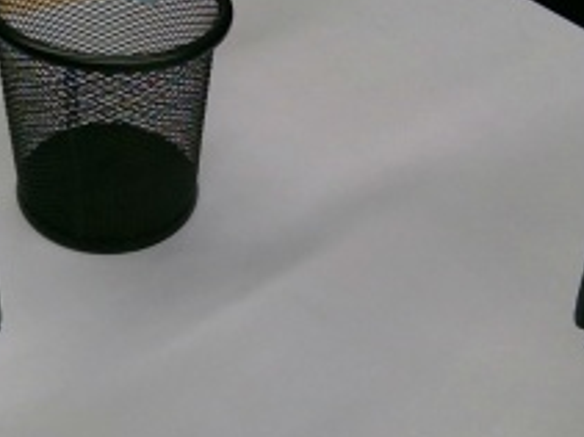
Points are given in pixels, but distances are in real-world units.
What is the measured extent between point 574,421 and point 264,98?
0.744 ft

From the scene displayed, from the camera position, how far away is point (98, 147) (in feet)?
0.704

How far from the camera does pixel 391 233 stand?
0.981 feet

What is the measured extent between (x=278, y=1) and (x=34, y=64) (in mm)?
283

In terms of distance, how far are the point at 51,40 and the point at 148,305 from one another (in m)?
0.115

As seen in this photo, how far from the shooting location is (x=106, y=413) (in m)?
0.207

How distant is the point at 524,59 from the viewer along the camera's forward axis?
0.453 meters

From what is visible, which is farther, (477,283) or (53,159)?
(477,283)

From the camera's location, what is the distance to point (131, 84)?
19.5 centimetres

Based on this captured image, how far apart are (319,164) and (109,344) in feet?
0.493

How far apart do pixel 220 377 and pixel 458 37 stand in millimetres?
338

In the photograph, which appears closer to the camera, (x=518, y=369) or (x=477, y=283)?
(x=518, y=369)

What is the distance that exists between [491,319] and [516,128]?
16.0 cm

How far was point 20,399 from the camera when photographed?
0.203 meters

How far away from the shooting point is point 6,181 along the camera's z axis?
271 millimetres

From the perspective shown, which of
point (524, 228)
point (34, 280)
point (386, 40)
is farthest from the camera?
point (386, 40)

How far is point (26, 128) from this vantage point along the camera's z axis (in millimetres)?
216

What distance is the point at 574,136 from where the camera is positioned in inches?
15.46

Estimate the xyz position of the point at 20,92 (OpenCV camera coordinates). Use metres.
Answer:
(-0.096, -0.044, 0.204)

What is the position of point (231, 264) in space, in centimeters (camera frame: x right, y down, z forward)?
(-2.7, 2.0, 26.5)

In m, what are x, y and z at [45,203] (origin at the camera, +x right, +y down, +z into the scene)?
(-0.101, -0.006, 0.240)

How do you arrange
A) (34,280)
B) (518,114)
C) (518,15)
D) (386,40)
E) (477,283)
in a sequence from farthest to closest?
(518,15) → (386,40) → (518,114) → (477,283) → (34,280)
